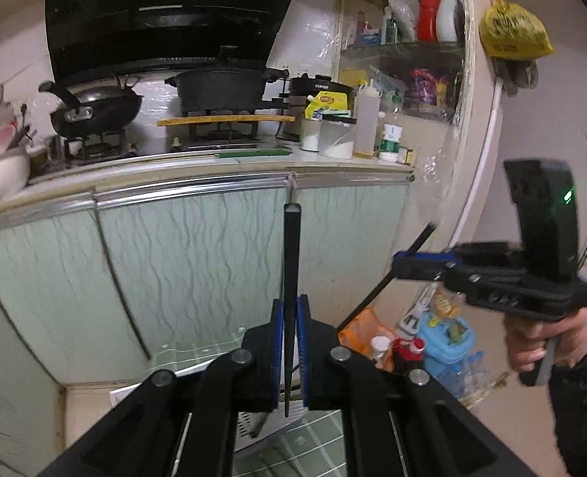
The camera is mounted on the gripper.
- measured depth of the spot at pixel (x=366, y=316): 84.9 cm
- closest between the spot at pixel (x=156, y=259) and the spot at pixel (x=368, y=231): the spot at pixel (x=156, y=259)
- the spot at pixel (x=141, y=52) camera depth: 61.7 cm
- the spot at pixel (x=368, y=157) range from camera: 73.0 cm
